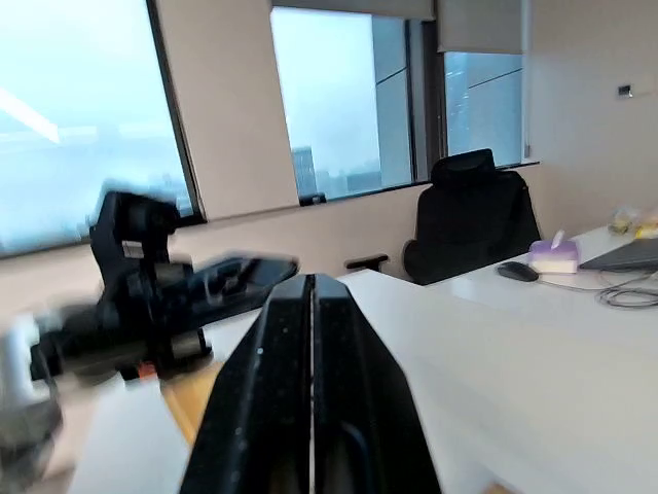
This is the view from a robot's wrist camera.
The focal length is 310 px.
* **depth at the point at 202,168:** 129.5 cm
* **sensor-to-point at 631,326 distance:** 51.2 cm
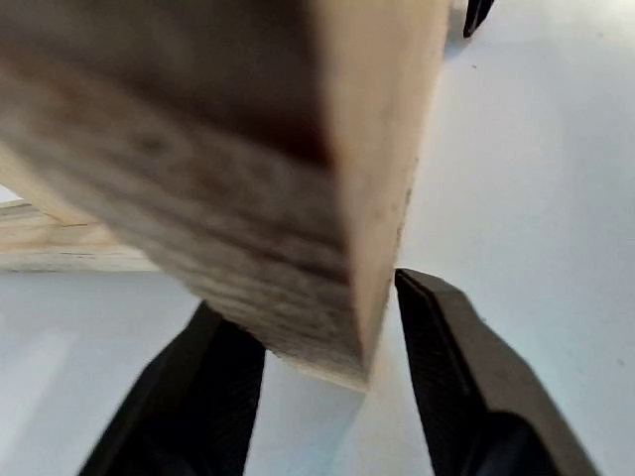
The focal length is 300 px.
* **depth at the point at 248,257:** 4.9 cm
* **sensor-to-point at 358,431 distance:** 9.8 cm
